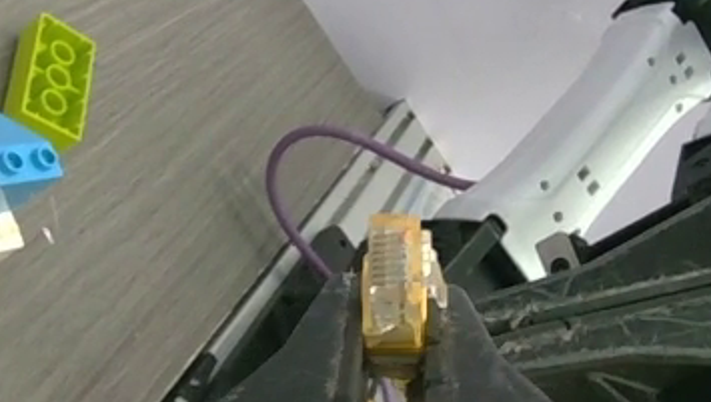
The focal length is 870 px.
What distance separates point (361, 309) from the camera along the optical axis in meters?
0.130

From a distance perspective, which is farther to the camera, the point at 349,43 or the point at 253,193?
the point at 349,43

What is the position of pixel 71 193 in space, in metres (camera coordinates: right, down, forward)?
(-0.141, -0.004, 0.439)

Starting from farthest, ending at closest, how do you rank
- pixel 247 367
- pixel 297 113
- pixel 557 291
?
pixel 297 113 → pixel 247 367 → pixel 557 291

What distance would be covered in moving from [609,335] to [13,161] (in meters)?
0.261

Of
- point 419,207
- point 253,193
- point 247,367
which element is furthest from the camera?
point 419,207

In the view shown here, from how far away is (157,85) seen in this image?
523 mm

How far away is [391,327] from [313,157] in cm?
50.3

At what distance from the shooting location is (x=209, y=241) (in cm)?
50.4

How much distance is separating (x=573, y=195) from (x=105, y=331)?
0.250 metres

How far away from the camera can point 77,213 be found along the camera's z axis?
0.437m

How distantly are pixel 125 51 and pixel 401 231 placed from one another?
16.03 inches

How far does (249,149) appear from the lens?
570 millimetres

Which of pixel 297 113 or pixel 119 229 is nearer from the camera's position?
pixel 119 229

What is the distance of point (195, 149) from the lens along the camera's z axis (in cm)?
52.6

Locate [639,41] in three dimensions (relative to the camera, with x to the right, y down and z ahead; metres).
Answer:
(0.168, -0.094, 0.500)

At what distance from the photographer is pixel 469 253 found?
424 millimetres

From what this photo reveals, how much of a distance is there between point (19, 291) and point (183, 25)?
236 mm

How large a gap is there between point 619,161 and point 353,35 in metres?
0.320

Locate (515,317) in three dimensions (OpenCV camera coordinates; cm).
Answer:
(3.0, 2.2, 16.0)

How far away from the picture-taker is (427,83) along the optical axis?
738 mm

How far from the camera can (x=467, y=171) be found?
769 mm

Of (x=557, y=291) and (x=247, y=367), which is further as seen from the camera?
(x=247, y=367)
